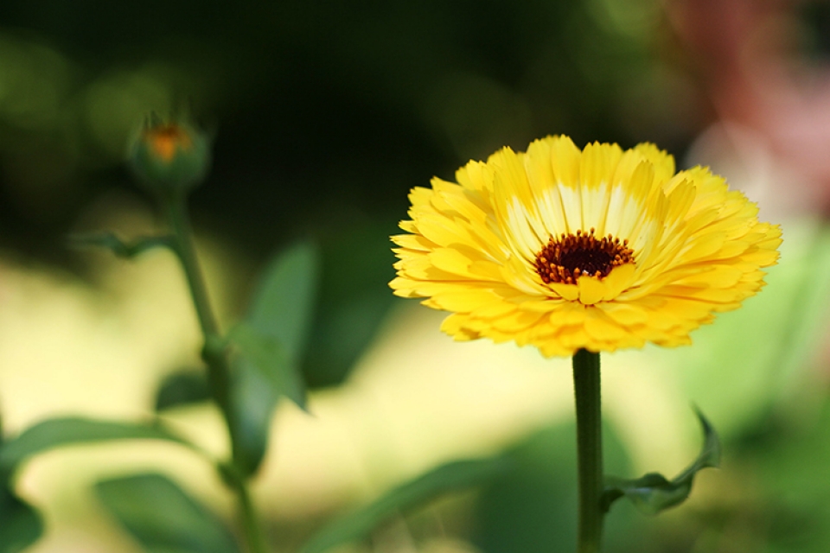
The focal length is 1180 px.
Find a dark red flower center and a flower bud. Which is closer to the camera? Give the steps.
Dark red flower center: at (580, 257), depth ≈ 19.5 cm
Flower bud: at (169, 155), depth ≈ 23.6 cm
Compare the depths: 19.5 < 23.6
Closer: dark red flower center
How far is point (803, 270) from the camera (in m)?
0.322
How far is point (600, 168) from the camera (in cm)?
19.3
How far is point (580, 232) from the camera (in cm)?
20.1
